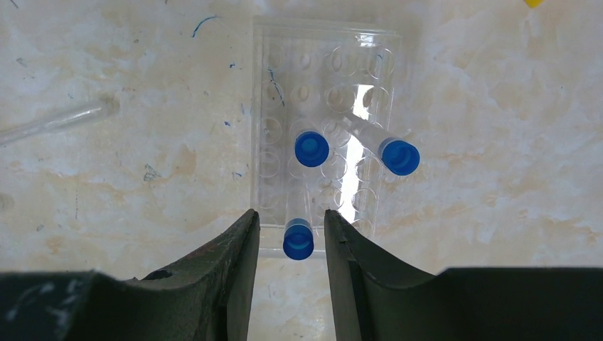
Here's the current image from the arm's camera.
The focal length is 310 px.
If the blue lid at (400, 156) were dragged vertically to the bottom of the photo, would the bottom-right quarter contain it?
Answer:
Yes.
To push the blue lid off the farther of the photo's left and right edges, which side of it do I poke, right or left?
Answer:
Right.
